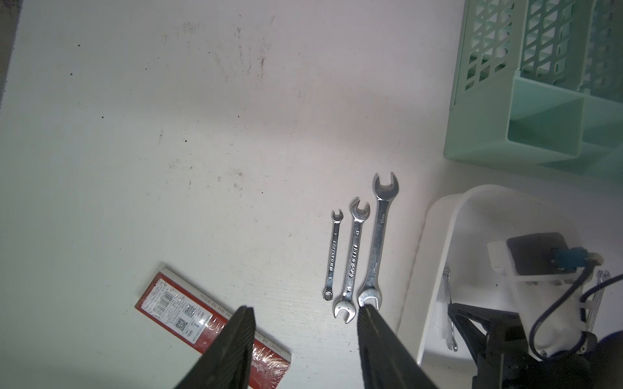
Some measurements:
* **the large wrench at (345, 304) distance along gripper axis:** 13.3 centimeters
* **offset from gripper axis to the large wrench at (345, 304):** Right by 4.8 centimeters, then down by 16.8 centimeters
